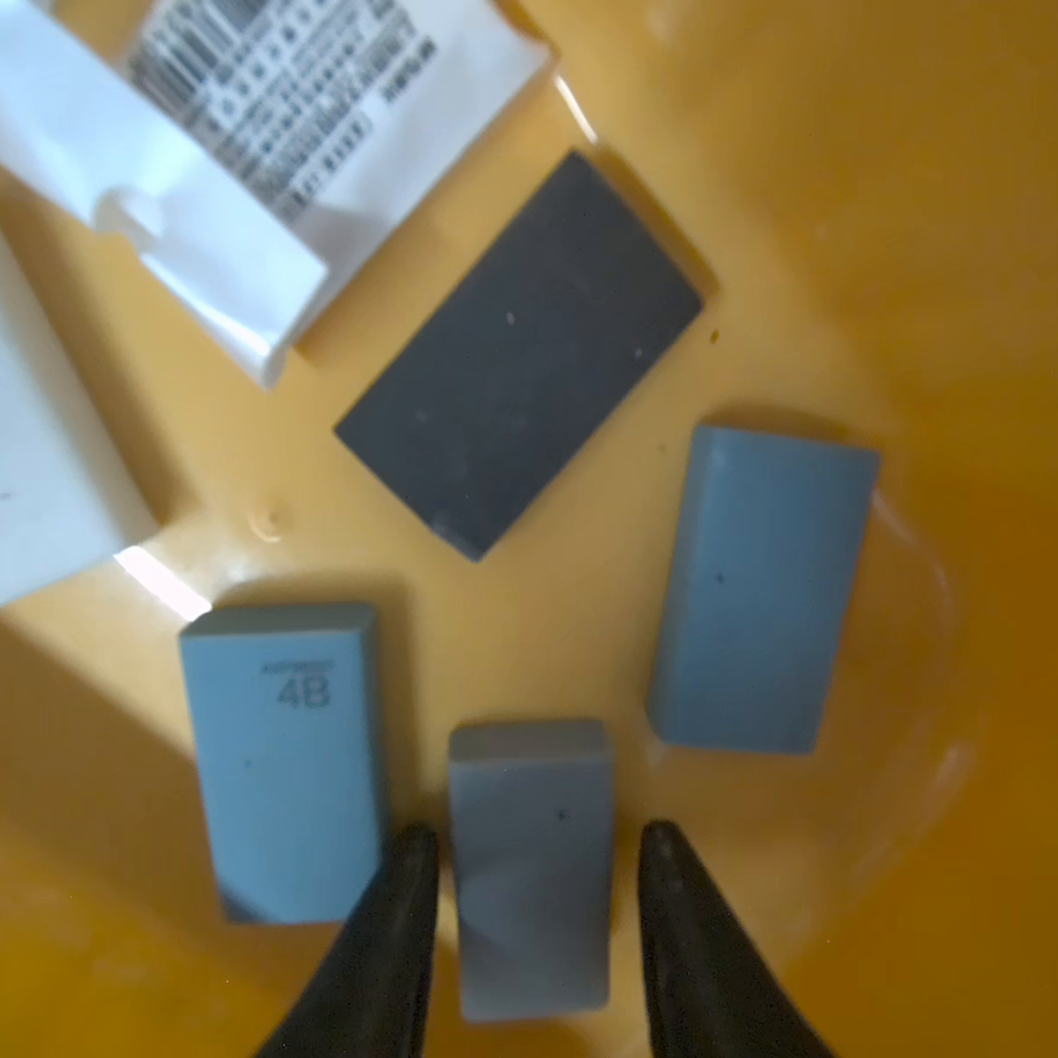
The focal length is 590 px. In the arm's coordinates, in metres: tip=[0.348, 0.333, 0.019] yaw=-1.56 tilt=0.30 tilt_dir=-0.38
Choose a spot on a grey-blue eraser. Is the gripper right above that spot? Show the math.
Grey-blue eraser: at (529, 871)
Spot straight below the gripper: (526, 863)
Error right in the picture ≈ 0.000 m
Error up in the picture ≈ 0.004 m
Picture right, in the arm's axes = (cos(yaw), sin(yaw)) = (cos(-1.56), sin(-1.56)) = (0.011, -1.000)
Picture up, in the arm's axes = (-sin(yaw), cos(yaw)) = (1.000, 0.011)
Move = error right · picture right + error up · picture up = 0.000 · (0.011, -1.000) + 0.004 · (1.000, 0.011) = (0.004, 0.000) m
New position = tip + move = (0.348, 0.333) + (0.004, 0.000) = (0.352, 0.333) m
Distance to move = √(0.004² + 0.000²) = 0.004 m
Lined up (within 0.02 m)? 0.004 < 0.02, so yes
